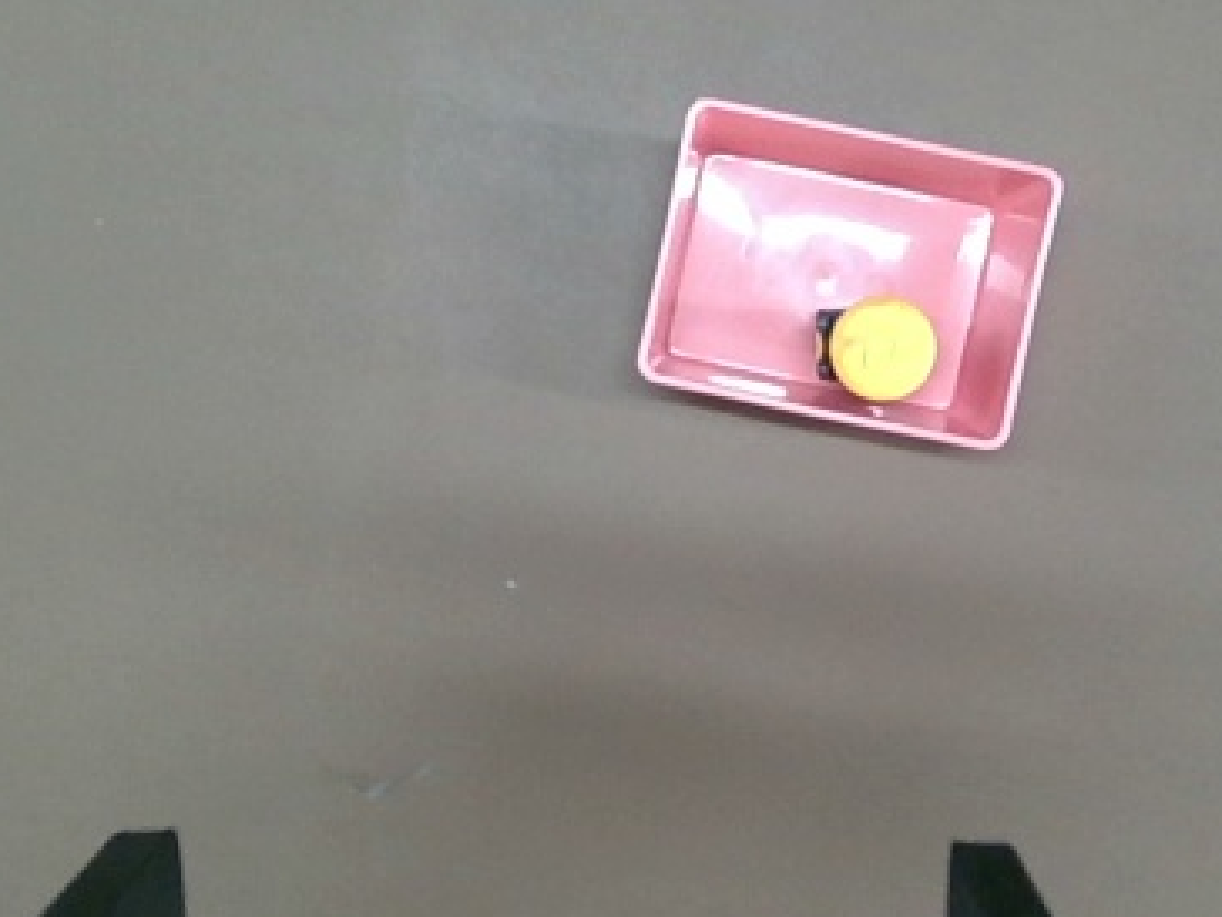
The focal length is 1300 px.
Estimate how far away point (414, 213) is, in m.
0.561
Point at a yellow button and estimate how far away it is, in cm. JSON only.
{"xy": [881, 344], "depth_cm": 48.1}
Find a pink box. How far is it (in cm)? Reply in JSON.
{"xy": [800, 213], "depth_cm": 55.8}
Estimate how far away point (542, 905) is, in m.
0.578
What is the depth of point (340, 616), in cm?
57.2
